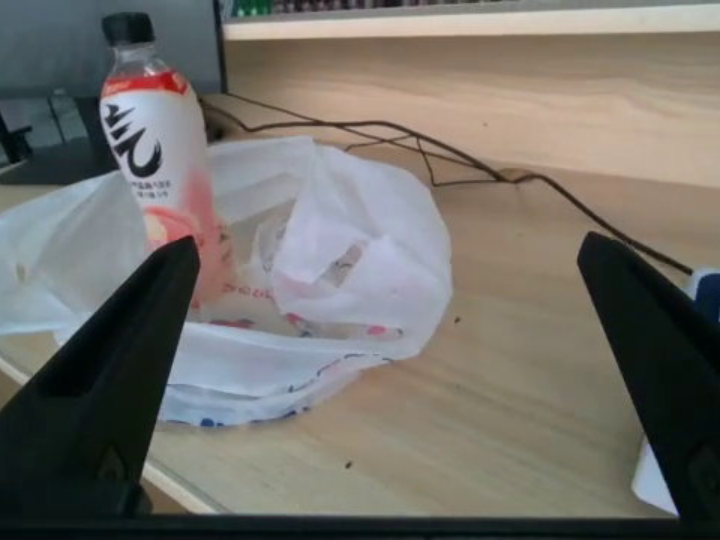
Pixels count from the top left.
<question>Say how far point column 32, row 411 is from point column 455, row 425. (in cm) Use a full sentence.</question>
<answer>Measured point to point, point column 32, row 411 and point column 455, row 425 are 24.0 cm apart.</answer>
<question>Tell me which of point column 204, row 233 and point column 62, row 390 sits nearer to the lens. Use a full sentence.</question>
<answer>Looking at point column 204, row 233 and point column 62, row 390, the camera sits closer to point column 62, row 390.</answer>
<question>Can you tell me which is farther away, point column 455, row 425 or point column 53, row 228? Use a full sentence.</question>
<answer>In terms of distance to the camera, between point column 455, row 425 and point column 53, row 228 the larger belongs to point column 53, row 228.</answer>
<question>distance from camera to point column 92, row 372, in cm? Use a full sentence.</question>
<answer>Point column 92, row 372 has a depth from the camera of 8.2 cm.</answer>
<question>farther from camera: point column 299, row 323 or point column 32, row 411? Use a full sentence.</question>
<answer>Of point column 299, row 323 and point column 32, row 411, the camera is farther from point column 299, row 323.</answer>
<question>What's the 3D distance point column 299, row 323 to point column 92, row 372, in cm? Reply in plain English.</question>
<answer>Straight-line distance, point column 299, row 323 to point column 92, row 372: 27.8 cm.</answer>
